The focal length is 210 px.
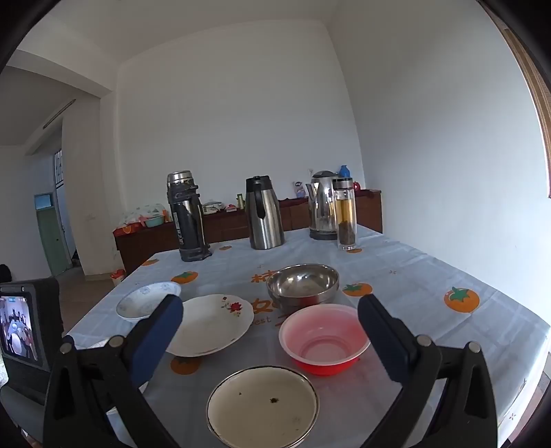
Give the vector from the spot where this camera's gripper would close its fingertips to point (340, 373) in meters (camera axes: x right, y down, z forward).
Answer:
(0.087, 0.135, 0.083)

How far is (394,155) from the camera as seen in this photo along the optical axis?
6.293 feet

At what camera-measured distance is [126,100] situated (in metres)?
2.301

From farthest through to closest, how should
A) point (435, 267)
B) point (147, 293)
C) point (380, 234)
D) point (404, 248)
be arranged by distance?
1. point (380, 234)
2. point (404, 248)
3. point (147, 293)
4. point (435, 267)

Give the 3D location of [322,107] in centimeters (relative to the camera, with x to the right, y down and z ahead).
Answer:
(75.1, -180.9, 251.2)

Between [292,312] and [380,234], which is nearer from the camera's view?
[292,312]

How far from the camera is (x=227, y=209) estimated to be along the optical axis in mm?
2586

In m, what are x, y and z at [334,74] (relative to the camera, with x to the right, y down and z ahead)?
(0.976, -2.418, 2.375)

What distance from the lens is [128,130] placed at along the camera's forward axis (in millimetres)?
2441

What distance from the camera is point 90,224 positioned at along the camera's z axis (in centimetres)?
270.2

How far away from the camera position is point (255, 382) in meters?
0.194

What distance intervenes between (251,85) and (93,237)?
3570 mm

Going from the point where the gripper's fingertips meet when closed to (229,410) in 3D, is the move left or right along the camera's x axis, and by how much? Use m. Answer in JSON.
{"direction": "left", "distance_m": 0.044}

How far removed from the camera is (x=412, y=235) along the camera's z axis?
1.876m

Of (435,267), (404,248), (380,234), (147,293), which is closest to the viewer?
(435,267)

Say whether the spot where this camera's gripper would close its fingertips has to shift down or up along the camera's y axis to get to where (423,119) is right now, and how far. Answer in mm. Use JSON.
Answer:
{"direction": "up", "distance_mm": 1086}

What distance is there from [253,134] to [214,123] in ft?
1.892

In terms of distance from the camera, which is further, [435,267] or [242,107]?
[242,107]

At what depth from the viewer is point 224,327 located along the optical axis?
341mm

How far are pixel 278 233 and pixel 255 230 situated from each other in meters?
0.084

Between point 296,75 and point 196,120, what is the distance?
5.146 ft

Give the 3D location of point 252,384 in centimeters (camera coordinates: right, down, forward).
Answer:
(-1.9, 16.5, 19.4)

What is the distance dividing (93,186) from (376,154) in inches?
170.45

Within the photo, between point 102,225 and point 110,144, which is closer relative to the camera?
point 110,144

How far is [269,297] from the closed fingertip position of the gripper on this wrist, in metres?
0.316

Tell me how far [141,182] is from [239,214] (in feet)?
5.488

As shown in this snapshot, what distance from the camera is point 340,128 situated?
2.589 metres
